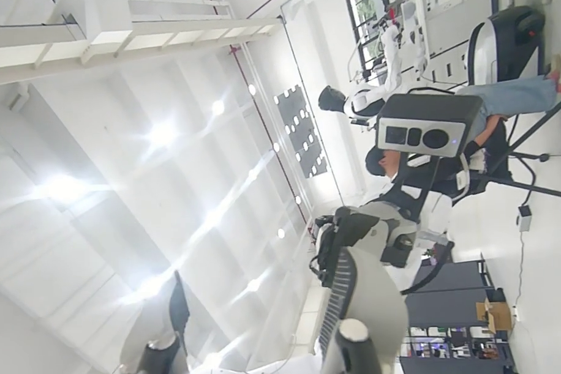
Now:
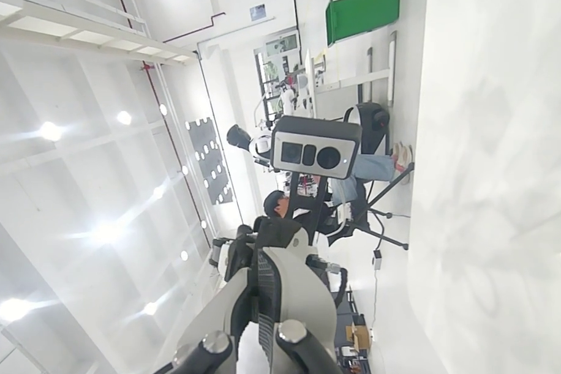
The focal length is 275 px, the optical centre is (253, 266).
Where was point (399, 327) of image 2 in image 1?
[560, 304]
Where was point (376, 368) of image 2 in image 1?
[521, 354]
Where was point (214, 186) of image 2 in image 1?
[306, 158]
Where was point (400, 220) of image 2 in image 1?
out of view
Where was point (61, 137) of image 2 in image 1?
[170, 139]
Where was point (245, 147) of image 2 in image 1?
[340, 109]
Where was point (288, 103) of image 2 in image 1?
[390, 43]
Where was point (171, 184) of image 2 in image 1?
[264, 164]
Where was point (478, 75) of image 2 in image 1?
out of view
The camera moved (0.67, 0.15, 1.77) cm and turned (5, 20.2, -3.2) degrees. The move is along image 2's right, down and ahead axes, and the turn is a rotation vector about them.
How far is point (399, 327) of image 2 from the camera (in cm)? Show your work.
Match in image 1: (560, 304)
Lens distortion: small
Corrected for the turn = (560, 304) rotated by (-5, -20.2, 3.2) degrees = (399, 327)
Parallax in x = 399 - 399 = 0 px, too small to triangulate
Depth ≈ 269.9 cm
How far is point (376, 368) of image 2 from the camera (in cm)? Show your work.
Match in image 1: (521, 354)
Lens distortion: small
Corrected for the turn = (521, 354) rotated by (-5, -20.2, 3.2) degrees = (376, 369)
Parallax in y = 369 - 368 = 1 px, too small to triangulate
Depth ≈ 400.4 cm
